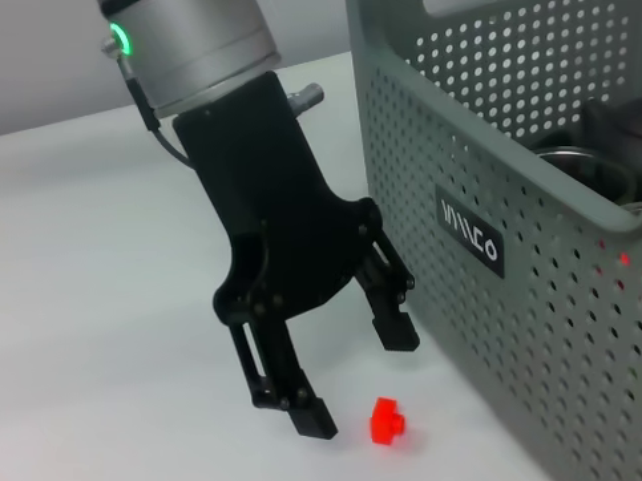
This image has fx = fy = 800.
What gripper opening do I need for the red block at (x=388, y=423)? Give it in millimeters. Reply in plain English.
To grasp the red block at (x=388, y=423), the gripper must open about 16mm.

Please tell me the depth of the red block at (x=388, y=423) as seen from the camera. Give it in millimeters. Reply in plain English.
In this image, the depth of the red block at (x=388, y=423) is roughly 382mm.

